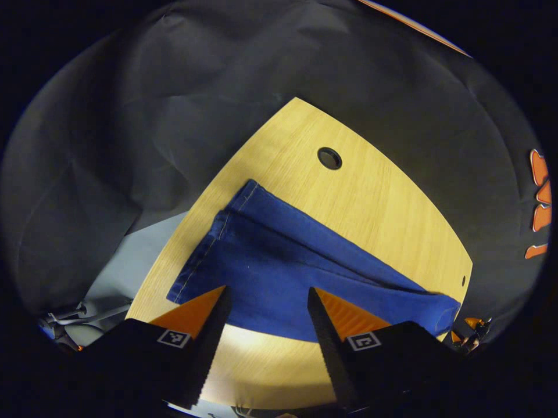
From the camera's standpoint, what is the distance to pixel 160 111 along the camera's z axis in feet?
1.168

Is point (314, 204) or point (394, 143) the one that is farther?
point (394, 143)

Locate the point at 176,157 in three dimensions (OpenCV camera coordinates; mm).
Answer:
(-338, -197, 532)

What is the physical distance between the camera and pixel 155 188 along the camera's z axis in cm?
62.8

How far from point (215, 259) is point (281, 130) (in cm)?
29.0

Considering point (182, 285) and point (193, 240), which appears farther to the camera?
point (193, 240)

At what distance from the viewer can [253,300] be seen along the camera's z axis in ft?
0.719

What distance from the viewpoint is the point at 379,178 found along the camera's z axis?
1.280 ft

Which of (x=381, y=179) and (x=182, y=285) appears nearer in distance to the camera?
(x=182, y=285)

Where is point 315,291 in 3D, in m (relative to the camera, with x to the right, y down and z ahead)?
(0.031, 0.078, 0.139)

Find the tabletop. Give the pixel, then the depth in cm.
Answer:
(365, 197), 35.0 cm

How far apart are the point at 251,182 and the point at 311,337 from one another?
0.289m

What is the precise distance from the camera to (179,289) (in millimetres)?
177

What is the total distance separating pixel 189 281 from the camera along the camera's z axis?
188 mm

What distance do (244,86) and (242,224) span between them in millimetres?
394

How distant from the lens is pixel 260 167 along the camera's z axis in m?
0.293

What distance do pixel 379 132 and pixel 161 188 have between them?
2.590 ft

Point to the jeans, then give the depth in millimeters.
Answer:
(272,264), 241 millimeters

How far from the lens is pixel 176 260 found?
0.671ft
